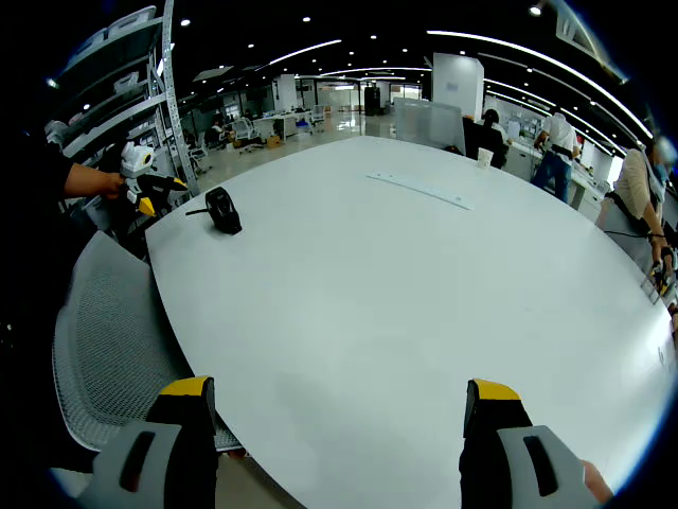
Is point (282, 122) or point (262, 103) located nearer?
point (282, 122)

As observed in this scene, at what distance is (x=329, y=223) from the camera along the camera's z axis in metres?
0.402

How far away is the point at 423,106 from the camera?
0.947 metres

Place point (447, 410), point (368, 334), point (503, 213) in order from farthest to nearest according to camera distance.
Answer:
point (503, 213) > point (368, 334) > point (447, 410)

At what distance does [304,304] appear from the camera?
279 millimetres

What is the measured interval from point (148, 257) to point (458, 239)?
694 mm

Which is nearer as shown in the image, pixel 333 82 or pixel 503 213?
pixel 503 213

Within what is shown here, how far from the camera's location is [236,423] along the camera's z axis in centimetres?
17.2

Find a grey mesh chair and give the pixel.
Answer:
[107, 351]

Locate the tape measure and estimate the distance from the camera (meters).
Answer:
[224, 208], 0.400 meters

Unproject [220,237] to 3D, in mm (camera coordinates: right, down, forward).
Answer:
(-241, -66, 400)

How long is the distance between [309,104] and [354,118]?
1.363m

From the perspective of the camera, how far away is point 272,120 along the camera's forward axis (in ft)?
12.051

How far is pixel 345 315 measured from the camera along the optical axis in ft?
0.869

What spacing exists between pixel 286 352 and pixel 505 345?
26.6 centimetres

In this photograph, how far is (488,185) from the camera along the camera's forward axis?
0.533 m

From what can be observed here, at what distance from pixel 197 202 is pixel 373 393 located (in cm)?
69.6

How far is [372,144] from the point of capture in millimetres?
807

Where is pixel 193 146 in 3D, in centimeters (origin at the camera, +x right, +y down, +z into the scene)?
(-344.2, -285.9, 379.8)
